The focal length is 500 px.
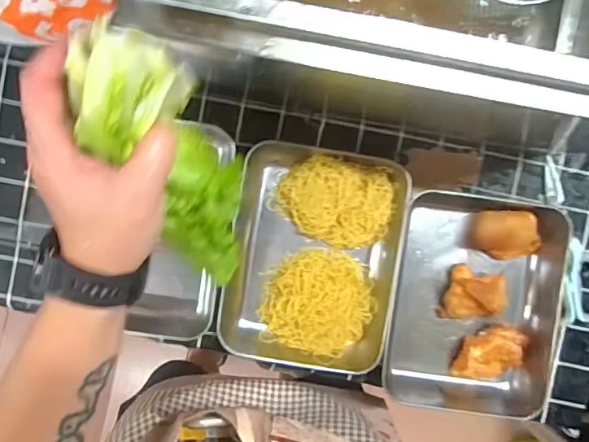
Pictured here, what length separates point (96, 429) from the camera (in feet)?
1.058

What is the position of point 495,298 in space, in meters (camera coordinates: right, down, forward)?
(0.241, 0.092, 0.631)

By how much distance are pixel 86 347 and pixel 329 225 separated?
357 millimetres

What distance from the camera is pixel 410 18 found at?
0.437m

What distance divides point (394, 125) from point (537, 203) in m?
0.194

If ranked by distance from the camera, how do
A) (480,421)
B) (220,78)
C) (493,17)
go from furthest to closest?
(480,421)
(220,78)
(493,17)

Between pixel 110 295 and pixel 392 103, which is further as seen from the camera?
pixel 392 103

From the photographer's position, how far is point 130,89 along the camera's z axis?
10.01 inches

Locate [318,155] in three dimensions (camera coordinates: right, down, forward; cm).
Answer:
(2.8, -7.9, 60.6)

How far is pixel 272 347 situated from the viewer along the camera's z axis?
2.065 feet

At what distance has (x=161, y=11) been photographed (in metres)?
0.386

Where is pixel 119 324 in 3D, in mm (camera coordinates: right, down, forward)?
(-112, 66, 315)

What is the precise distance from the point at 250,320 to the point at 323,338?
9.2cm

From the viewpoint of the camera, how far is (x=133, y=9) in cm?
37.8

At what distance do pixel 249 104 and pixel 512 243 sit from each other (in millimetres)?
364

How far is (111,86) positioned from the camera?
9.24 inches

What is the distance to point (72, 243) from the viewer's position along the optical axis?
273mm

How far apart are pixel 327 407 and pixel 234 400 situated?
12.2 centimetres

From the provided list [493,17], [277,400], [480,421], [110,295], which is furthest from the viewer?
[480,421]

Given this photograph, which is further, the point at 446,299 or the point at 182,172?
the point at 446,299

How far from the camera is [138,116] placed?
268mm

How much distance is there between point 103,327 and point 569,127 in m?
0.603
